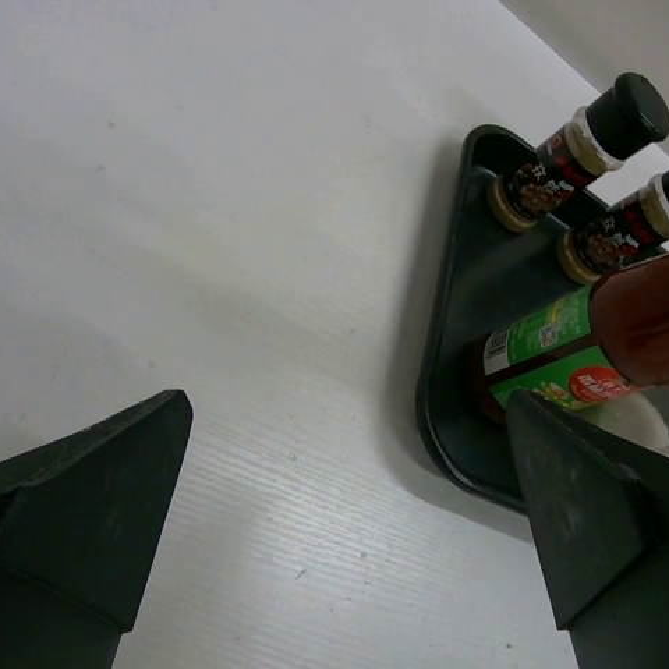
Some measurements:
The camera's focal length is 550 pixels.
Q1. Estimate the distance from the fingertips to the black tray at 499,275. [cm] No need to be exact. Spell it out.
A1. Twenty-one centimetres

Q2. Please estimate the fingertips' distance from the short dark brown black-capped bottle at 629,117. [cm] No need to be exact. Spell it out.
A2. Twenty-three centimetres

